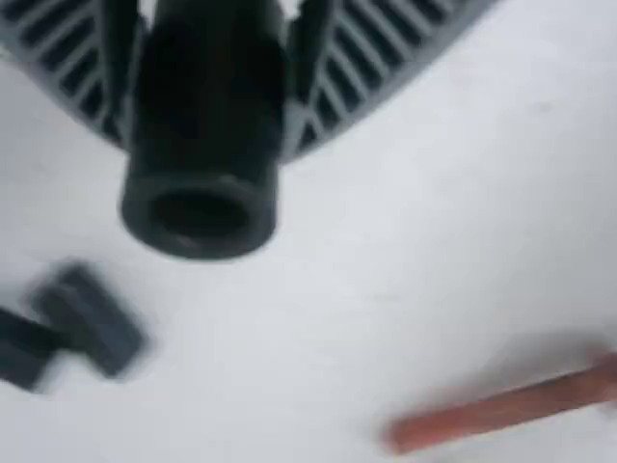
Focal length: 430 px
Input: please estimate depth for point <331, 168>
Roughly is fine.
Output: 10 in
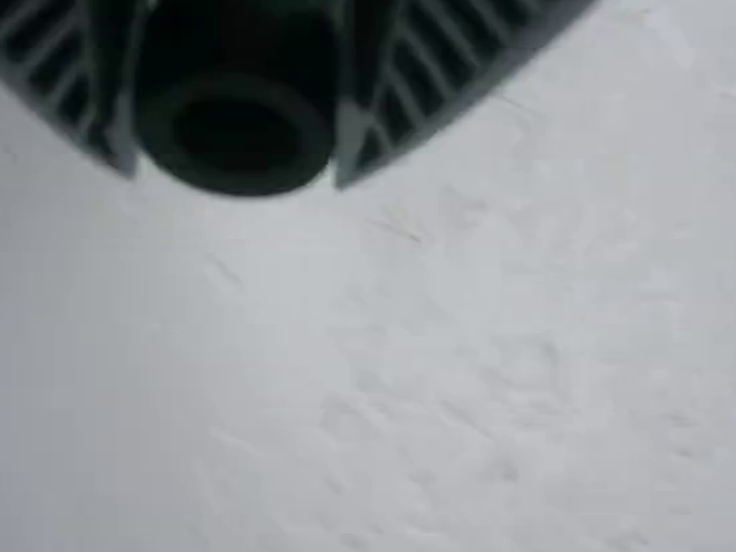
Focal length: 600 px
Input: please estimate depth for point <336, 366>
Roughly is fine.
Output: 10 in
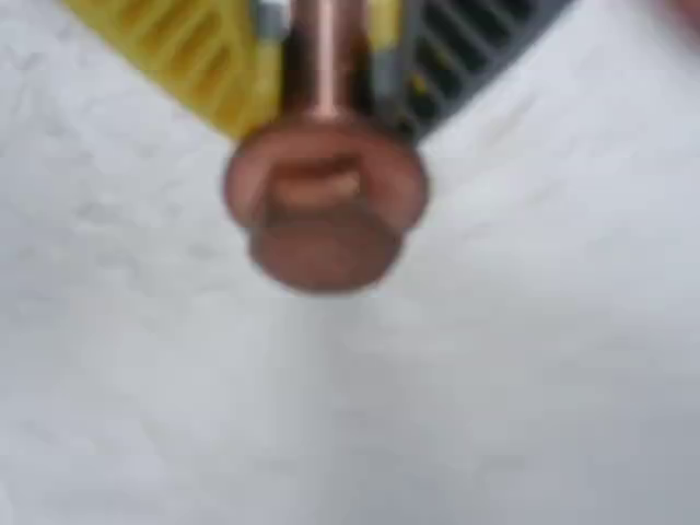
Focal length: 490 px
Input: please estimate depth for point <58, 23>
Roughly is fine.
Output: 5 in
